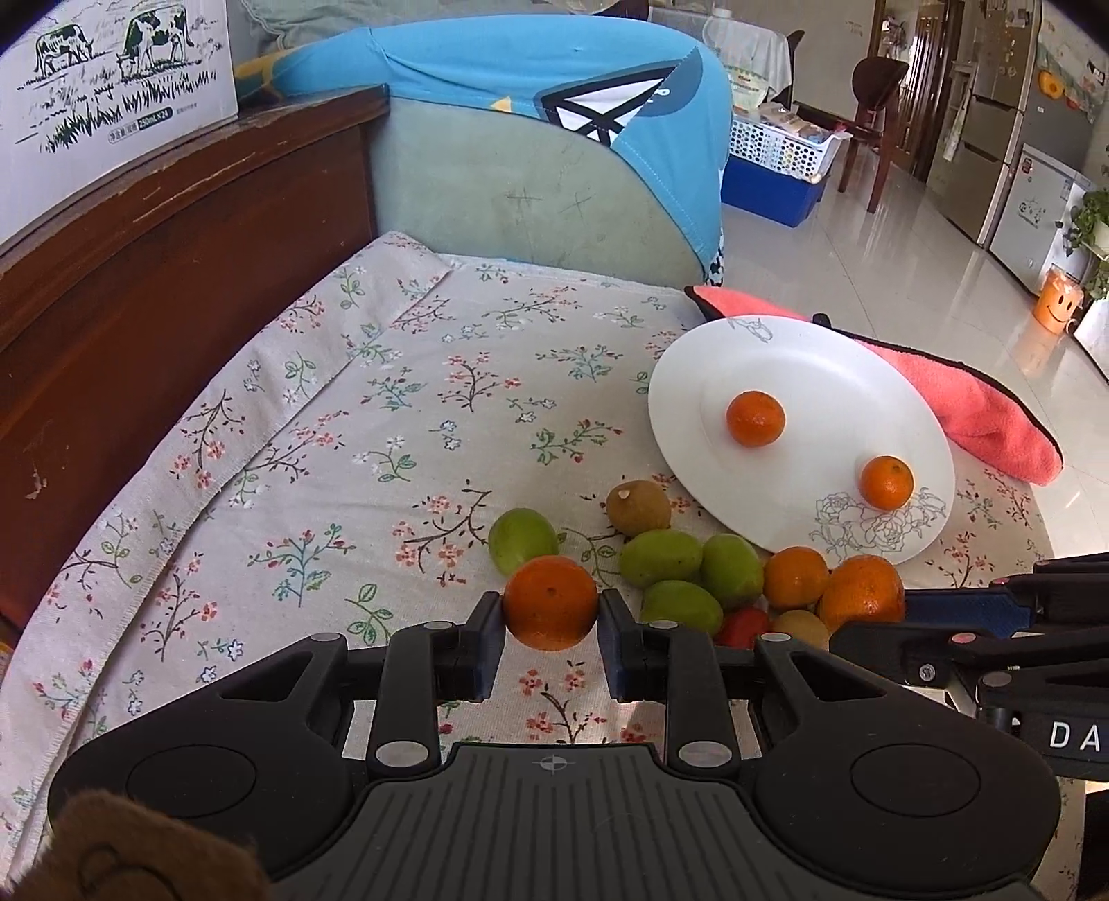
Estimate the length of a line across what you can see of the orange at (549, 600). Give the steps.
Physical size ~ 2.8 cm
Edge pixels: (549, 556), (549, 650)
Size in the image = 650 - 556 = 94 px
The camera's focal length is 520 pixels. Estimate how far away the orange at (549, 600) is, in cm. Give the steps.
Distance = focal length * physical size / size in the image = 520 * 2.8 / 94 = 15.5 cm
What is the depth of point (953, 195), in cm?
219.7
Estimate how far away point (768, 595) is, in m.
0.21
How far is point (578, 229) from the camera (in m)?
0.42
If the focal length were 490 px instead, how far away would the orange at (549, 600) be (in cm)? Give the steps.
Distance = focal length * physical size / size in the image = 490 * 2.8 / 94 = 14.6 cm
